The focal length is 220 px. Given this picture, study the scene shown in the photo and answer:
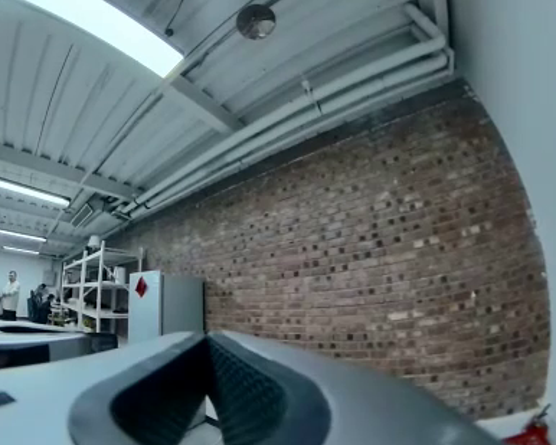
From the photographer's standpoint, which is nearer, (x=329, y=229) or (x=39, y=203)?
(x=329, y=229)

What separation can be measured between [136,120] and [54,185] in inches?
75.60

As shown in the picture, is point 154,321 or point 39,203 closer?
point 154,321

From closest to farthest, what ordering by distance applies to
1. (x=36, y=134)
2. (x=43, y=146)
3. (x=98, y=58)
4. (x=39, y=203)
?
(x=98, y=58), (x=36, y=134), (x=43, y=146), (x=39, y=203)

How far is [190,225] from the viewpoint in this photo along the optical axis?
223.9cm

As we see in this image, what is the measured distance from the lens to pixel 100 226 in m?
3.123

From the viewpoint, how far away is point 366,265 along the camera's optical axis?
143.4cm

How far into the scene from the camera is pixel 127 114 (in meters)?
1.459

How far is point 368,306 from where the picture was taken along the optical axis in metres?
1.370

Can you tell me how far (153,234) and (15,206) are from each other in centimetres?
280.5

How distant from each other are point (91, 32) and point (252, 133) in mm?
1220

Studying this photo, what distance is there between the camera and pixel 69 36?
2.158 ft

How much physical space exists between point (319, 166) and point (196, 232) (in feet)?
4.492

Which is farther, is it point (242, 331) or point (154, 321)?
point (242, 331)

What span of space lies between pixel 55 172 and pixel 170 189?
145.4 centimetres

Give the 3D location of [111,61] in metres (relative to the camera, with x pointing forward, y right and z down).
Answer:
(0.906, -0.964, -1.051)

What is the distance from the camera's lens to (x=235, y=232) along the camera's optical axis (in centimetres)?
194.9

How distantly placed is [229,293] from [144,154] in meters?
1.749

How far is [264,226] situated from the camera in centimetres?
182.9

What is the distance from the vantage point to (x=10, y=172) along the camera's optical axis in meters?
1.390

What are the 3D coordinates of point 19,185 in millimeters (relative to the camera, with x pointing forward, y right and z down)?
(1317, -2834, -446)

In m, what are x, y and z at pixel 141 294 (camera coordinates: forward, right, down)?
(1.523, -1.103, 0.624)

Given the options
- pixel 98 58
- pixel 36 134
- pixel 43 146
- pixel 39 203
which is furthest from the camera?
pixel 39 203
